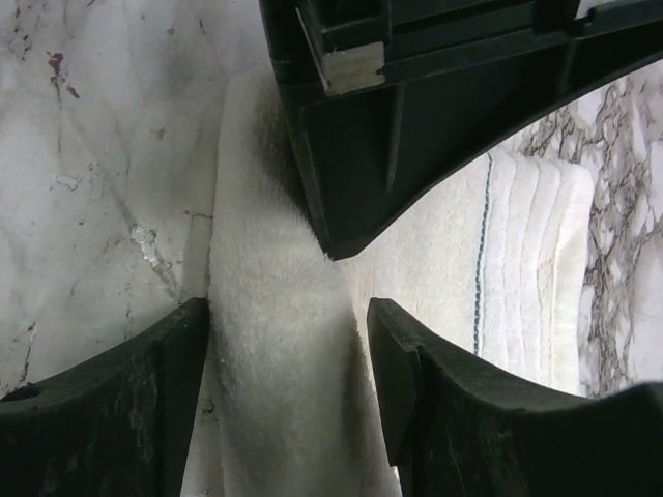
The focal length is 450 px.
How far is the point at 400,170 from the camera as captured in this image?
4.91 inches

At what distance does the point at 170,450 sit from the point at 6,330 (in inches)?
2.46

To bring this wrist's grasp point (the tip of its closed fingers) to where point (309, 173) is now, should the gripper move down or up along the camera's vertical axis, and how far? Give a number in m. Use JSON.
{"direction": "up", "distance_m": 0.038}

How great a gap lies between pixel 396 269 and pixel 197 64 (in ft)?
0.355

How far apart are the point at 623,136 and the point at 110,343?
1.112 feet

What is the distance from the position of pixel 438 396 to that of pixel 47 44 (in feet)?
0.481

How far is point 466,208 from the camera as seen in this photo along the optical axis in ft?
0.665

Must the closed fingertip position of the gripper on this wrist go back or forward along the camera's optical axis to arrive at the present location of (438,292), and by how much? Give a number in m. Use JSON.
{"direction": "forward", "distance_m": 0.046}

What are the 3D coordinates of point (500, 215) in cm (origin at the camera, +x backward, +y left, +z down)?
(-21.2, -7.8, -1.5)

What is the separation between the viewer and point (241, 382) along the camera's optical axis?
0.477 ft

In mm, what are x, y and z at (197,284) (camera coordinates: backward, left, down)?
(-152, 46, 12)

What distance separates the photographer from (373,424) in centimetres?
15.4

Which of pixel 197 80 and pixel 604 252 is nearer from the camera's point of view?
pixel 197 80

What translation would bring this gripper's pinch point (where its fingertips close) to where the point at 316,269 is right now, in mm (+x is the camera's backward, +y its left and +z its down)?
(0, -9, -12)

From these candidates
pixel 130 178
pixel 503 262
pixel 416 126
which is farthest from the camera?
pixel 503 262

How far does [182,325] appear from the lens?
115mm

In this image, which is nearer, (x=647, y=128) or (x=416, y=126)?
(x=416, y=126)

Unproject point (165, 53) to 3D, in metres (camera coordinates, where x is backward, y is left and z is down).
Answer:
(-0.150, 0.057, -0.067)

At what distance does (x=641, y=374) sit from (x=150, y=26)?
35.4 centimetres

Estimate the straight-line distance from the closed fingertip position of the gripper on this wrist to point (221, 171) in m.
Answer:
0.052

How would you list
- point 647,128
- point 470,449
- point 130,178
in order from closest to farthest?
point 470,449 → point 130,178 → point 647,128

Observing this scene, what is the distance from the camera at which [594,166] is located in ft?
0.961

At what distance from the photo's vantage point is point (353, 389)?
15.1 centimetres

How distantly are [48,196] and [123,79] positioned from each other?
0.045 metres

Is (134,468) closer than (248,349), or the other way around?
(134,468)

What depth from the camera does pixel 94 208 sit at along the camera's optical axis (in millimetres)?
136

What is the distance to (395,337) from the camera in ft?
0.353
